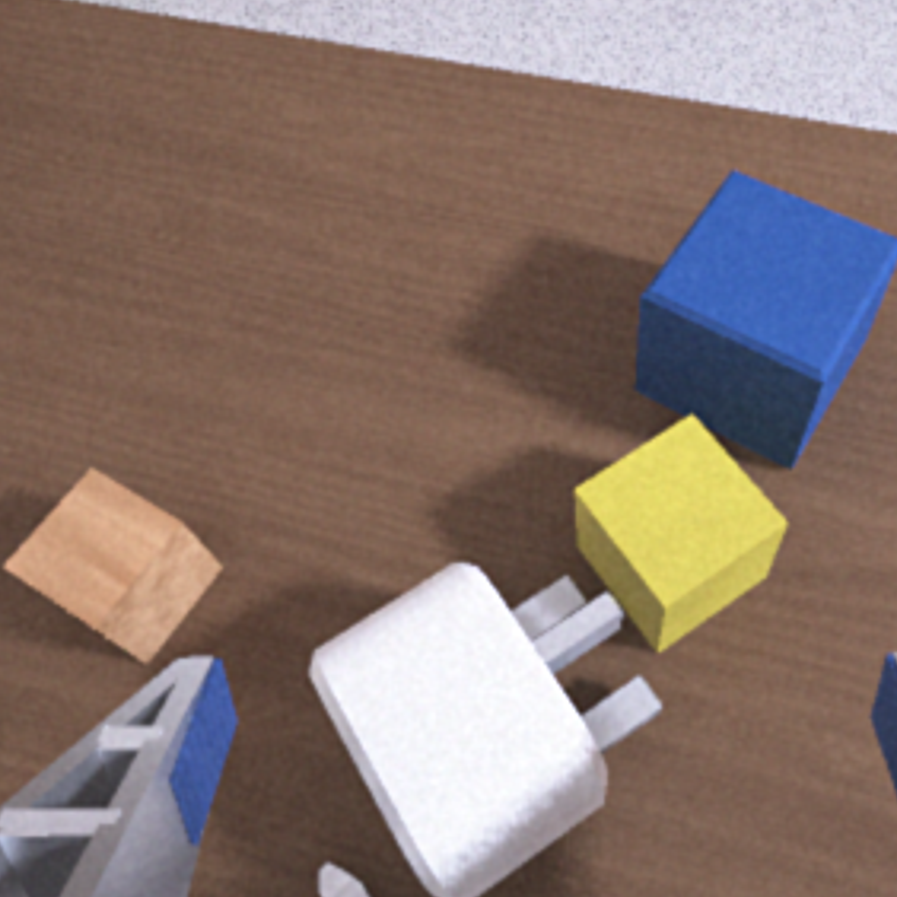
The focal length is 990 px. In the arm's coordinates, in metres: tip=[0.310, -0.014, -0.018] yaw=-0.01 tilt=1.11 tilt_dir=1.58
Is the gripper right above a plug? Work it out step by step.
Plug: pixel (475, 723)
Spot straight below the gripper: (558, 716)
Gap right in the picture ≈ -0.012 m
Gap up in the picture ≈ -0.001 m
Picture right, in the arm's axes = (cos(yaw), sin(yaw)) = (cos(-0.01), sin(-0.01)) = (1.000, -0.010)
Picture up, in the arm's axes = (-sin(yaw), cos(yaw)) = (0.010, 1.000)
Move = gap right × picture right + gap up × picture up = -0.012 × (1.000, -0.010) + (-0.001) × (0.010, 1.000) = (-0.012, -0.001) m
Goal = tip + move = (0.310, -0.014) + (-0.012, -0.001) = (0.298, -0.015) m
Length of the move = √((-0.012)² + (-0.001)²) = 0.012 m
Lined up (within 0.02 m)? 0.012 < 0.02, so yes
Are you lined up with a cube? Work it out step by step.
Cube: pixel (116, 564)
Spot straight below the gripper: (558, 716)
Gap right in the picture ≈ -0.076 m
Gap up in the picture ≈ 0.029 m
Picture right, in the arm's axes = (cos(yaw), sin(yaw)) = (cos(-0.01), sin(-0.01)) = (1.000, -0.010)
Picture up, in the arm's axes = (-sin(yaw), cos(yaw)) = (0.010, 1.000)
Move = gap right × picture right + gap up × picture up = -0.076 × (1.000, -0.010) + 0.029 × (0.010, 1.000) = (-0.076, 0.030) m
Goal = tip + move = (0.310, -0.014) + (-0.076, 0.030) = (0.234, 0.016) m
Length of the move = √((-0.076)² + 0.030²) = 0.082 m
Lined up (within 0.02 m)? 0.082 ≥ 0.02, so no
